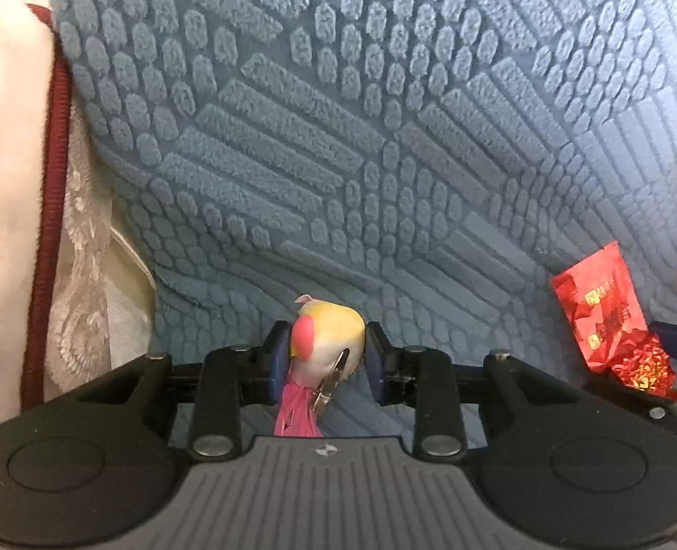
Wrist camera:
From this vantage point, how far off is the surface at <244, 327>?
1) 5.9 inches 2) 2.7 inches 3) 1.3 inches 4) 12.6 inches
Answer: 1
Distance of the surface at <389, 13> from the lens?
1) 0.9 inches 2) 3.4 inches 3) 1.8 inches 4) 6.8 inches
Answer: 2
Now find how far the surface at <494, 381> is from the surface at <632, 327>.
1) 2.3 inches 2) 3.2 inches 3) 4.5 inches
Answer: 3
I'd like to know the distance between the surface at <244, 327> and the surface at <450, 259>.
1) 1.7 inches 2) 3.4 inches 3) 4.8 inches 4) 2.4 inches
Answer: 2
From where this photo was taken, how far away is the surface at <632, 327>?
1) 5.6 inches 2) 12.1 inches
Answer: 1
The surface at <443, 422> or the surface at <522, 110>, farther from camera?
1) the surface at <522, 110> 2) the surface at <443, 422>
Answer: 1
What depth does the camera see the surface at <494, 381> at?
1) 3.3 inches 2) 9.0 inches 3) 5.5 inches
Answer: 1
